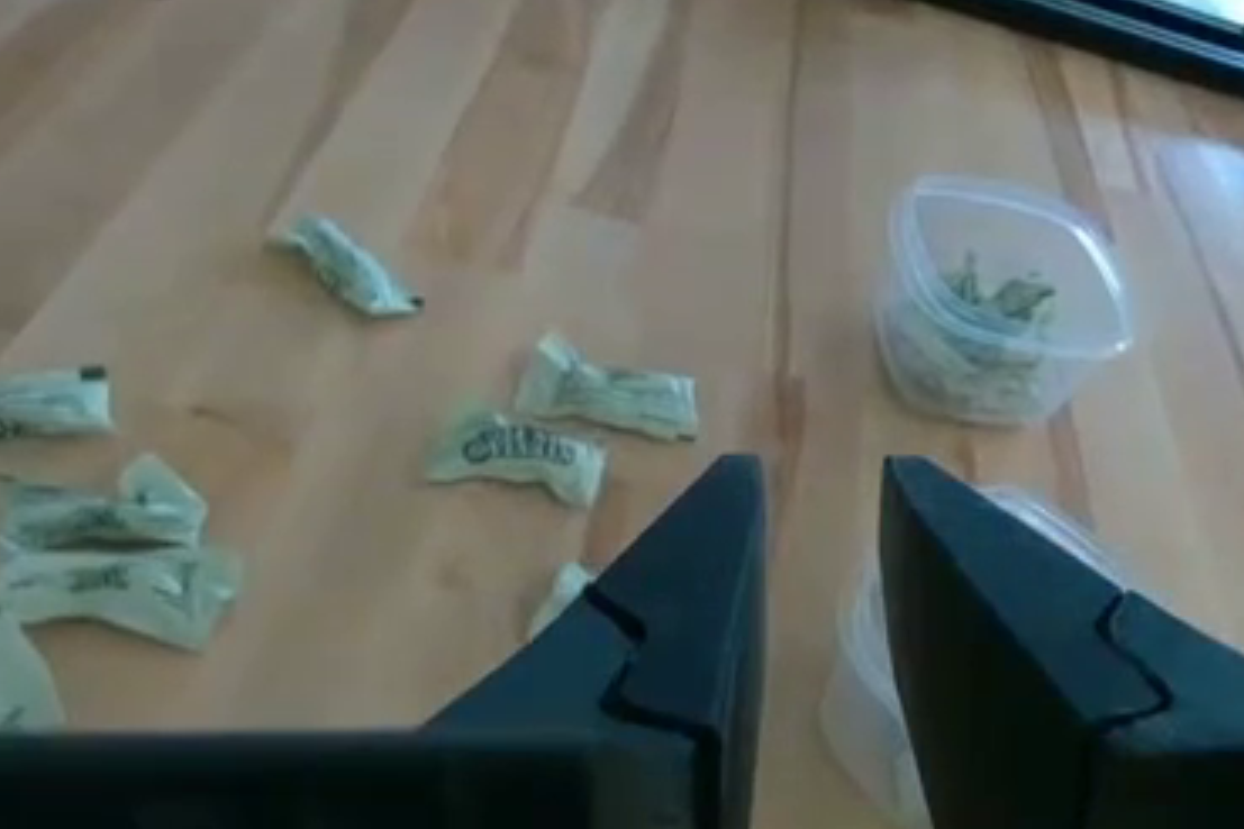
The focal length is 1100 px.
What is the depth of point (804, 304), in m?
0.432
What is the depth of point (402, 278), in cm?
38.1
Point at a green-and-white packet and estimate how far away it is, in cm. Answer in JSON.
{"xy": [504, 449], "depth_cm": 33.0}
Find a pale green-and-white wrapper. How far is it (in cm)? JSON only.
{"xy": [355, 278], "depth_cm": 36.8}
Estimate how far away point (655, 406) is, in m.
0.362
